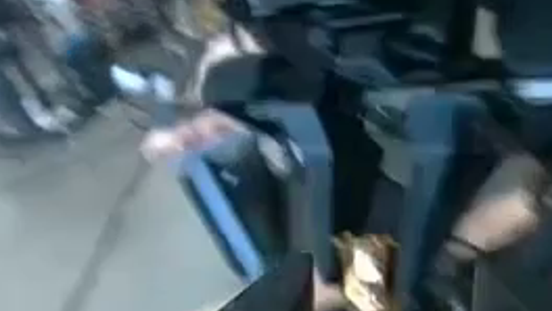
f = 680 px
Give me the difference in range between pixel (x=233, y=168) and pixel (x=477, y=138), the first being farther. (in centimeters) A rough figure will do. 175 centimetres.
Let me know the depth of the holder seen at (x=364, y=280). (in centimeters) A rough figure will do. 25 centimetres.
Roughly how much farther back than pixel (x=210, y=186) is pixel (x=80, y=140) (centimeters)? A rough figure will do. 354 centimetres.
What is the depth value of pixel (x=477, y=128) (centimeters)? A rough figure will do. 25 centimetres.
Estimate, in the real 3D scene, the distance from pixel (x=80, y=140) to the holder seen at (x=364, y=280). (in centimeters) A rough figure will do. 532 centimetres.
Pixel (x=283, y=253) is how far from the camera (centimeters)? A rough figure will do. 215 centimetres.
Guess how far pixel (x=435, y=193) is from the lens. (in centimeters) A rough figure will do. 25 centimetres.
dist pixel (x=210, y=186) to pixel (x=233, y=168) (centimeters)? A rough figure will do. 20 centimetres.
